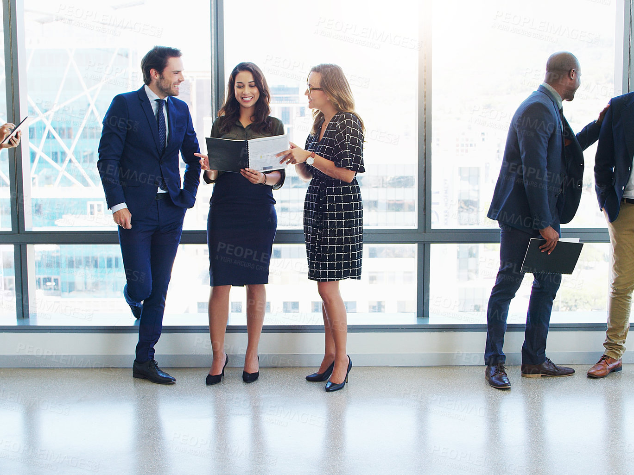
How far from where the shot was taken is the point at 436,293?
138 inches

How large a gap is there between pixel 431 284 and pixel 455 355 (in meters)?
0.42

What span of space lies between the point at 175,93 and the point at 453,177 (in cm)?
159

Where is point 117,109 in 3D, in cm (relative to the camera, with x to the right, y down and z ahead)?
(-98, -62, 293)

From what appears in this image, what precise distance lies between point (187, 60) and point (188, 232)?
0.96m

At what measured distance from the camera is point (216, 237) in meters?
3.03

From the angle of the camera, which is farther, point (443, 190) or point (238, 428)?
point (443, 190)

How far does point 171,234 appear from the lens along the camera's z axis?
3118 mm

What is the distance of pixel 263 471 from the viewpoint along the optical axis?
2199 mm

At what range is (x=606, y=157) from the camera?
3.08 metres

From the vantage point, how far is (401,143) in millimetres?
3397

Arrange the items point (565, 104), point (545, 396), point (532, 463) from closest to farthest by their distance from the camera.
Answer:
point (532, 463), point (545, 396), point (565, 104)

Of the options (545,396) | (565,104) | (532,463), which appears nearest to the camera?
(532,463)

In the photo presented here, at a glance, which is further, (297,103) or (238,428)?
(297,103)

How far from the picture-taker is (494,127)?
3368 mm

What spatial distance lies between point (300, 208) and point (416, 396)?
1226 millimetres

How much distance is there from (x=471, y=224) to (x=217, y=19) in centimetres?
184

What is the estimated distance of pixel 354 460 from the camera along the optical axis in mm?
2290

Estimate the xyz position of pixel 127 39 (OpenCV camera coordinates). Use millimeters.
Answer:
(-1053, -1102, 3329)

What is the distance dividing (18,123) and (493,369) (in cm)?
294

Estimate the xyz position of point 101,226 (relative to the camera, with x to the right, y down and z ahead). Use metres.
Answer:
(-1.24, -0.06, 3.46)

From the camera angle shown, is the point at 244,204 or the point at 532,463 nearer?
the point at 532,463

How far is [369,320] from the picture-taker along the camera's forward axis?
3.47m
